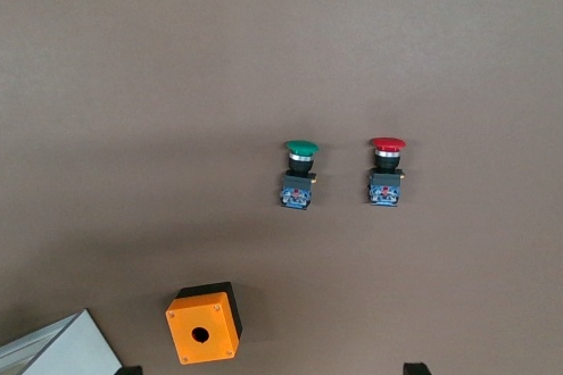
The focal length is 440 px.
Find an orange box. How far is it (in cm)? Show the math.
Location: (203, 317)
Opposite edges: (199, 287), (209, 360)
Size in the image = sqrt((209 - 199)**2 + (360 - 287)**2) = 74 px
Actual size ~ 9.4 cm
Distance = focal length * actual size / size in the image = 440 * 9.4 / 74 = 55.9 cm
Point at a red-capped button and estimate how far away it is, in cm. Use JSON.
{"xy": [385, 144], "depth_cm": 50.7}
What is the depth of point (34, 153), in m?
0.556
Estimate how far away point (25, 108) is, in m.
0.540
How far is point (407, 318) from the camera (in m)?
0.599
